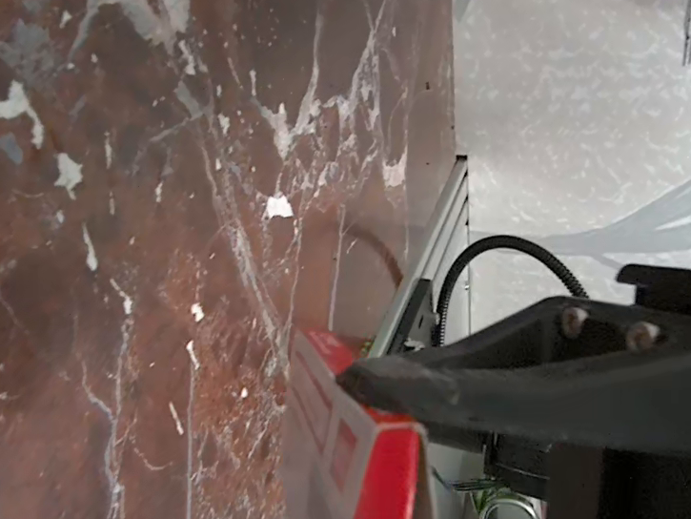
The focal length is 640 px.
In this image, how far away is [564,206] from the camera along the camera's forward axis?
0.726 meters

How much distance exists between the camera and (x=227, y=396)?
0.869 ft

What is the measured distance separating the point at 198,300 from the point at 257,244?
47mm

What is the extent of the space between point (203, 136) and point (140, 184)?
39mm

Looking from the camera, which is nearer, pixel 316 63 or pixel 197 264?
pixel 197 264

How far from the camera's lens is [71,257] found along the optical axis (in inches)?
6.82

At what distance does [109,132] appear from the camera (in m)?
0.182

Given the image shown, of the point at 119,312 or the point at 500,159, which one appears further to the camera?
the point at 500,159

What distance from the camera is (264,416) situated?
0.984 feet

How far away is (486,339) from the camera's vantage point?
0.153 metres

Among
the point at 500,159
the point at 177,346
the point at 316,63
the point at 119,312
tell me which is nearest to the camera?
the point at 119,312

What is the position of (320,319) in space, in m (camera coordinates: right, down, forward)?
(-0.015, 0.029, 0.355)

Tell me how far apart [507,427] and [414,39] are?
0.410 m

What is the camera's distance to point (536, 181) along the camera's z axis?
72.2cm

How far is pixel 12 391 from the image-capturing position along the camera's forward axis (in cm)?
16.0

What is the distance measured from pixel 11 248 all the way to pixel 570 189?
651 mm

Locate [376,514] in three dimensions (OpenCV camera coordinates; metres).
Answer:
(0.005, 0.040, 0.114)

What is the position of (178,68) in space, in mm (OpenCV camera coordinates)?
(-57, -61, 209)

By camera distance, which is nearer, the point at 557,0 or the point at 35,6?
the point at 35,6

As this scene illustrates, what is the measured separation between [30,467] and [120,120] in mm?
93

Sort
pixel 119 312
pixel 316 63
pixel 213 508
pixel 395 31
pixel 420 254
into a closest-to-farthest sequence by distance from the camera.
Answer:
pixel 119 312 < pixel 213 508 < pixel 316 63 < pixel 395 31 < pixel 420 254

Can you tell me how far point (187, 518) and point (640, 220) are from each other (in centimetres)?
60.9

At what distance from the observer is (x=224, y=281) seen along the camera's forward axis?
0.253m
